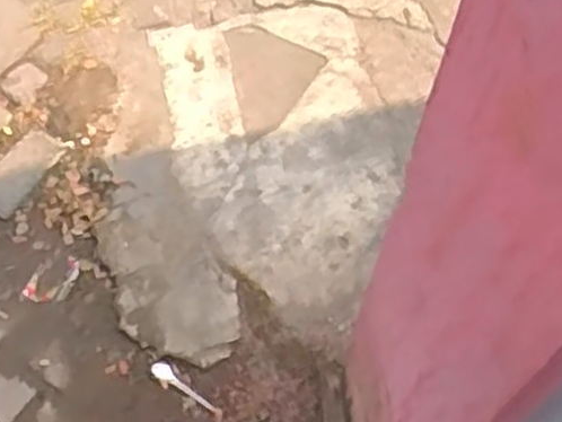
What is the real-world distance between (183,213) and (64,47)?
0.523 metres

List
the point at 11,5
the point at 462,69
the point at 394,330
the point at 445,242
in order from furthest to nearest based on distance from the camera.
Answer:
the point at 11,5, the point at 394,330, the point at 445,242, the point at 462,69

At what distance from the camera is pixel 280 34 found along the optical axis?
1.905 metres

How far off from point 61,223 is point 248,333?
0.469 m

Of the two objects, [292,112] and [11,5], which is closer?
[292,112]

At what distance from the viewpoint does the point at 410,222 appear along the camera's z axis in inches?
35.07

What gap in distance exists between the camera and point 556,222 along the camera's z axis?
1.788ft

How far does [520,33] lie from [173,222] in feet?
3.952

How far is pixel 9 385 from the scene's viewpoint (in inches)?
61.44

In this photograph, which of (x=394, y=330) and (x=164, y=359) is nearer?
(x=394, y=330)

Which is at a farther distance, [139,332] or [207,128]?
[207,128]

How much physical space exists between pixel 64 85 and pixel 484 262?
1.398m

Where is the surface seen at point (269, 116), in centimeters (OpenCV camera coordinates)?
(-2.5, -20.0, 179.2)

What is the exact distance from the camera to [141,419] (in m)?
1.526

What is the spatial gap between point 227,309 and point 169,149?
39.0 cm

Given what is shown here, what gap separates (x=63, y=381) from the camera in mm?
1560

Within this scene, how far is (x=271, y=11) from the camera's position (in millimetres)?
1944

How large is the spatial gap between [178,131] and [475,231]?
3.882ft

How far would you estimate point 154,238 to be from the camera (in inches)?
66.27

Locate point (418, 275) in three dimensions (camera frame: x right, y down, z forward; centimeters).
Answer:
(14.4, 6.8, 88.1)

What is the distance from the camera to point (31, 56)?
190.4 cm

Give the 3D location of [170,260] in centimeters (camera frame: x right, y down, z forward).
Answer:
(-21.8, 9.7, 166.0)

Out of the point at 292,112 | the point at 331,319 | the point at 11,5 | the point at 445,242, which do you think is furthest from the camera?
the point at 11,5
